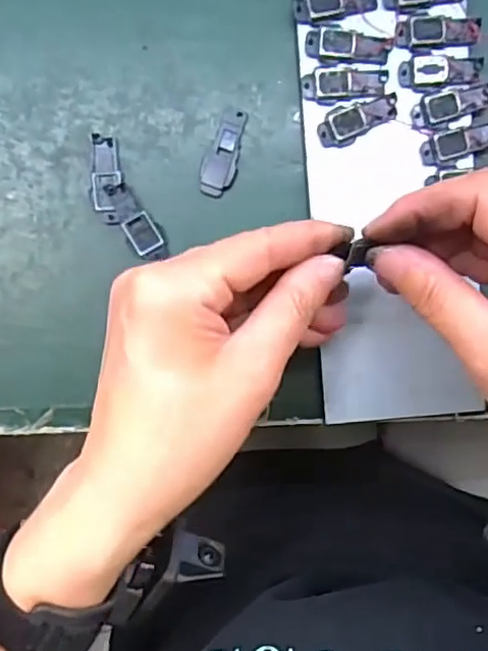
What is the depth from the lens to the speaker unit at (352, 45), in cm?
28.2
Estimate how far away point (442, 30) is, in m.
0.281
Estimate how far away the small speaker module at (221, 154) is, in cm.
28.9
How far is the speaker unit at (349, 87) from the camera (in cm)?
28.3
